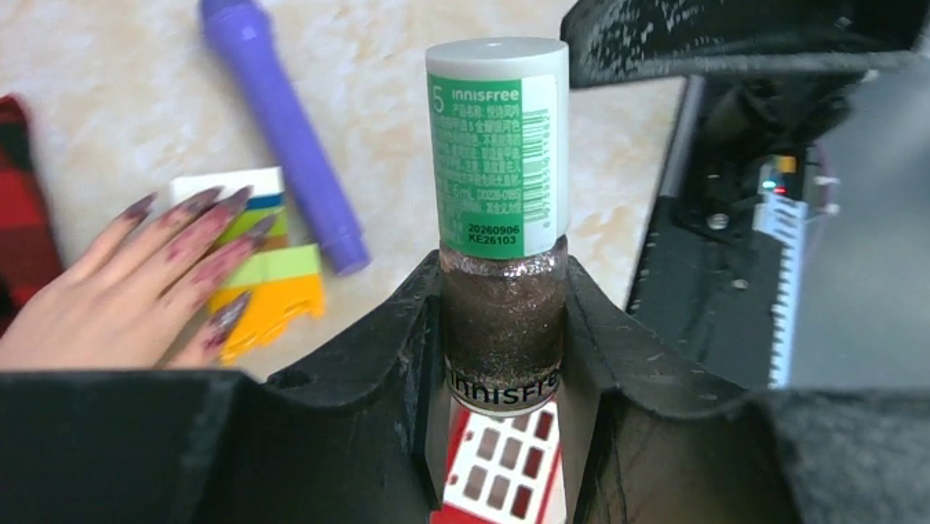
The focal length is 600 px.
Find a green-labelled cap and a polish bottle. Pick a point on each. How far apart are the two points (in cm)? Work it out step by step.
Green-labelled cap: pixel (498, 138), depth ≈ 9.2 cm
Polish bottle: pixel (503, 331), depth ≈ 10.7 cm
Difference in the image plane ≈ 3.3 cm
Depth difference = 10.7 − 9.2 = 1.5 cm
Distance = √(difference in the image plane² + depth difference²) = √(3.3² + 1.5²) = 3.6 cm
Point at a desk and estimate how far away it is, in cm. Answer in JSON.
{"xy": [115, 69], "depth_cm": 42.7}
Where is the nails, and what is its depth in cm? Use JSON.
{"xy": [233, 203], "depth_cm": 36.2}
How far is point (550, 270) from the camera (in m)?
0.106
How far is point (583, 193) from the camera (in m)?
0.477
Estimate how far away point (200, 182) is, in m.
0.372
